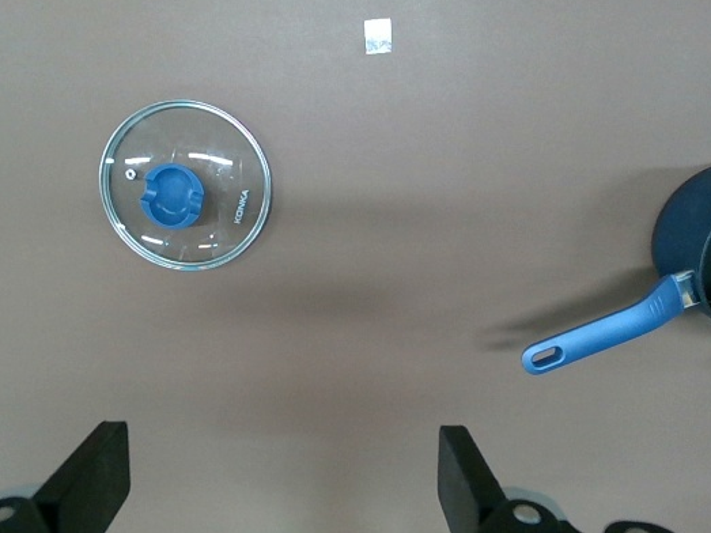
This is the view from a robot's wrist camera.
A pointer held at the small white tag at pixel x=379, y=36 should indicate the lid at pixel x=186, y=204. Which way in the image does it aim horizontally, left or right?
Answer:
left
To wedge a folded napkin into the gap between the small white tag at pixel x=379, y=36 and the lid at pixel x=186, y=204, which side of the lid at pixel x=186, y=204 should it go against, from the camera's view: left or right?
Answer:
right
